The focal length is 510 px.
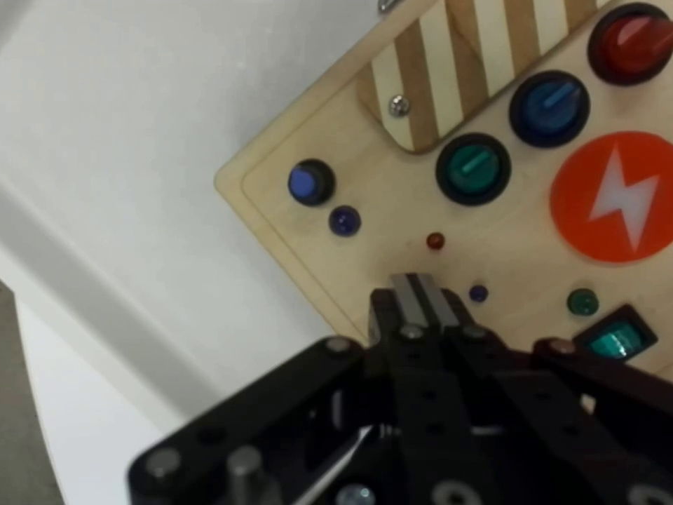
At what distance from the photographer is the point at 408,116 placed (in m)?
0.154

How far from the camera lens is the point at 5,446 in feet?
3.807

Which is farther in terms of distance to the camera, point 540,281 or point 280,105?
point 280,105

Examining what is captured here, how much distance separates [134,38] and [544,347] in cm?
18.0

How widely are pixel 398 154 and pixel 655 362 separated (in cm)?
10.0

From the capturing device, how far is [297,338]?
0.212m

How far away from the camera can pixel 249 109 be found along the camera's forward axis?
0.196 meters

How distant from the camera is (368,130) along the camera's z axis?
0.525 feet

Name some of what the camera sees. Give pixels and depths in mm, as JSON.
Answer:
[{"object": "circuit", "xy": [528, 217], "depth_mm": 157}, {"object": "blue knob", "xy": [549, 110], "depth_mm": 149}, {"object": "small red stud", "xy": [435, 241], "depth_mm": 161}, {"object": "green knob", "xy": [472, 170], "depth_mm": 152}, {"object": "orange disc", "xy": [622, 196], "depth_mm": 151}]

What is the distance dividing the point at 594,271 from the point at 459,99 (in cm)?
6.5

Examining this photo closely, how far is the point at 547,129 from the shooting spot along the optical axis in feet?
0.492

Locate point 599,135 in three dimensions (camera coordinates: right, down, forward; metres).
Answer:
(0.075, -0.034, 0.150)

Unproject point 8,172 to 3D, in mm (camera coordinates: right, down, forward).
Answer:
(-141, -34, 215)

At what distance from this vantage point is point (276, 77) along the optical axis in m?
0.192

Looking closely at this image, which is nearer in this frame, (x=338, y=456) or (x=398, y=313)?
(x=338, y=456)

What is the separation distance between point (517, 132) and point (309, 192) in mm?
63

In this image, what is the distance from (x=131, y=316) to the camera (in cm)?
21.8

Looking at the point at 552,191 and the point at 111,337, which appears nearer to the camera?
the point at 552,191
